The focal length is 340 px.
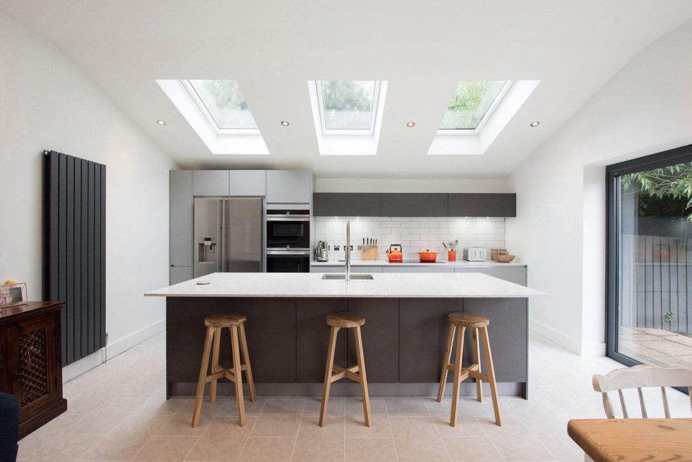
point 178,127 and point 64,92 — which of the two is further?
point 178,127

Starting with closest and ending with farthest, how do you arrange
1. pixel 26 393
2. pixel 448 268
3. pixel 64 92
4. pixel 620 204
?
pixel 26 393 < pixel 64 92 < pixel 620 204 < pixel 448 268

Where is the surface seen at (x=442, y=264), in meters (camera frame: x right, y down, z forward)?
(1.39, 0.48, 4.84)

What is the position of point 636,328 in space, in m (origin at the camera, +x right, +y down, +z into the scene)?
(2.87, 0.96, 3.32)

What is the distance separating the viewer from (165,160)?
4.67 m

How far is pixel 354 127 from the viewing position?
4.62 m

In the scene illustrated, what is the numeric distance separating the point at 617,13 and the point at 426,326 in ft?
8.92

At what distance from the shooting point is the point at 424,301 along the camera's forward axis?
2.66 metres

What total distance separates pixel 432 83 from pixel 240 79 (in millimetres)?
1853

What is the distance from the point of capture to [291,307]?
2.67 m

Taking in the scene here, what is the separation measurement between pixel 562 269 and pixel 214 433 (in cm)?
392

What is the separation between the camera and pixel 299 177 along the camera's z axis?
4836 mm

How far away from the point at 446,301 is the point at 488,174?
3347 mm

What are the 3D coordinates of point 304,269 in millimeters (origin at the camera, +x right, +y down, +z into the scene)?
(-586, 552, 4770)

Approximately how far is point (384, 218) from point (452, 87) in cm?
251

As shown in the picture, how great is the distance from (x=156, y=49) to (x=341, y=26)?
1611mm

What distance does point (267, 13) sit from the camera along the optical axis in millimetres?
2439

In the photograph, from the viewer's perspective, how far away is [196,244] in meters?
4.73

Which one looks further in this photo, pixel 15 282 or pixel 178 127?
pixel 178 127

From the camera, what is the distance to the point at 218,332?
2.51m

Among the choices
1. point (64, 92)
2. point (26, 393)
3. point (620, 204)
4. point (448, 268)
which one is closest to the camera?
point (26, 393)

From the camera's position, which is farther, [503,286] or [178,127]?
[178,127]

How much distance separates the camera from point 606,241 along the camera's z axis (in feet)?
11.8
